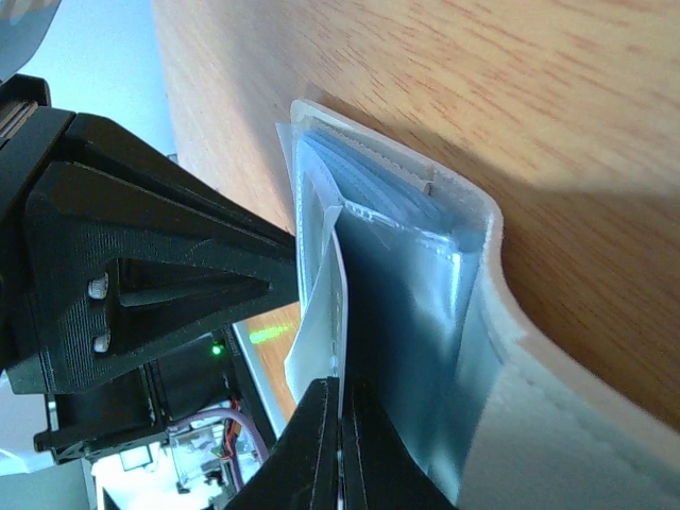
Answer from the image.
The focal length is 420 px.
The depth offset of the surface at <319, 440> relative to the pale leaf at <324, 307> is -3.5 cm.
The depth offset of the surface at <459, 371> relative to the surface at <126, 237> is -2.8 cm.
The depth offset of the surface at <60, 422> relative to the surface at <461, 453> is 22.4 cm.
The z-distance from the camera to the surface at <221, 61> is 19.4 cm.
